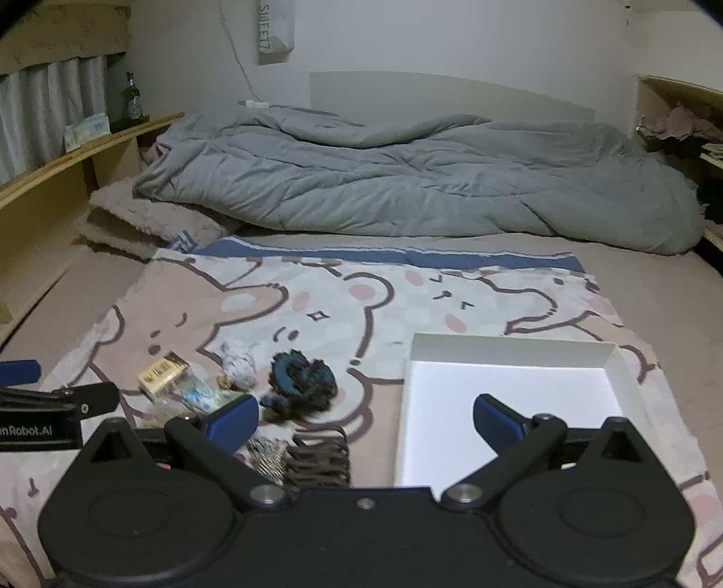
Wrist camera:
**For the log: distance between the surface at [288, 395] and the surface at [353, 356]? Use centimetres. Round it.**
13 cm

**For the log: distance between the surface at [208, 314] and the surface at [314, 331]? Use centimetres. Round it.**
20 cm

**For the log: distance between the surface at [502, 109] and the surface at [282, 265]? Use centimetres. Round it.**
102 cm

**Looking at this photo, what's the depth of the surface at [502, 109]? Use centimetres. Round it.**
102 cm

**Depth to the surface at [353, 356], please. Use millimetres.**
467 mm

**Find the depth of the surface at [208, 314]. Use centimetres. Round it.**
54 cm

